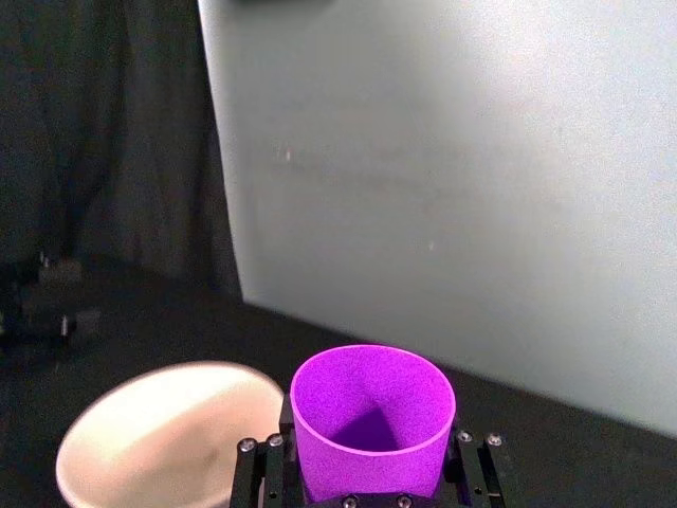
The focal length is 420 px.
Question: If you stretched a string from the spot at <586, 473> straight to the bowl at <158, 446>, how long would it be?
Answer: 32.9 cm

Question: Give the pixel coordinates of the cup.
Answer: <369, 423>

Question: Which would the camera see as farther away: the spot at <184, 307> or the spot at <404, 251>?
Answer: the spot at <404, 251>

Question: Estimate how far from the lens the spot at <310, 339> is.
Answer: 51.0 cm

